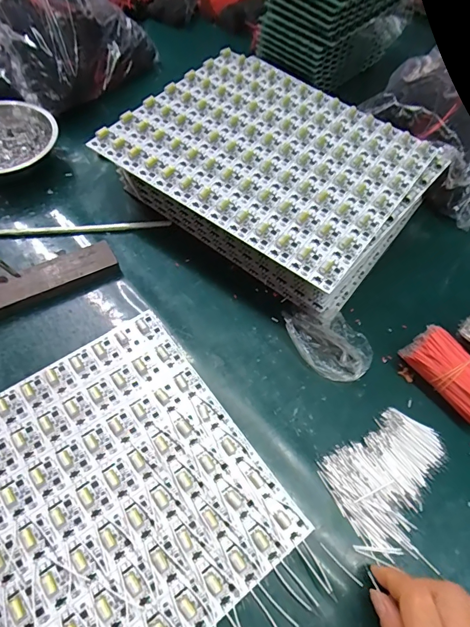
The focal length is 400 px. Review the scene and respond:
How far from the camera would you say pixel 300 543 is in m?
0.31

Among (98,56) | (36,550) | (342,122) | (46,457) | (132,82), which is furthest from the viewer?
(132,82)

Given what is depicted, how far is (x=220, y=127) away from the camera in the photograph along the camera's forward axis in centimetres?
42.4

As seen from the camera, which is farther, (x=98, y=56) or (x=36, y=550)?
(x=98, y=56)

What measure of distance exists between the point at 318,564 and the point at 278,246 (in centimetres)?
25.6

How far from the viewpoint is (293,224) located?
366 millimetres

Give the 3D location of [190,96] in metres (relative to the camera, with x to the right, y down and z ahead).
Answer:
(-0.049, -0.240, 0.442)

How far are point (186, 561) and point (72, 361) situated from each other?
0.639ft

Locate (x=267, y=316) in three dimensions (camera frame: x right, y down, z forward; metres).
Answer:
(0.033, 0.003, 0.407)

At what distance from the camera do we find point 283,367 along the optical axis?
0.38 meters

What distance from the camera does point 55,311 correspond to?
0.40m

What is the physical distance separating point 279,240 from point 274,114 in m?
0.17

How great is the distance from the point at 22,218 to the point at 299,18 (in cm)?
41.8

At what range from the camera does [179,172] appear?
0.39 meters

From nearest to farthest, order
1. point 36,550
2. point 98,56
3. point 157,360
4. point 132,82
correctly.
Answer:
point 36,550, point 157,360, point 98,56, point 132,82

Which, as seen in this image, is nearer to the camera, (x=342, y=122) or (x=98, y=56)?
(x=342, y=122)

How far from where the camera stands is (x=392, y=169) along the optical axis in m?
0.41

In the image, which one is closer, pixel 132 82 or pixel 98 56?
pixel 98 56

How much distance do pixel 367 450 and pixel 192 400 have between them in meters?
0.16

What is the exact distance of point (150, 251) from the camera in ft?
1.45

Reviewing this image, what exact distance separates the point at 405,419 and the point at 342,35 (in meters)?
0.47

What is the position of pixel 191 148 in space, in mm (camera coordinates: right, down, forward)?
(-44, -169, 408)

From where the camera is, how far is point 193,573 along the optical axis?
0.962 feet
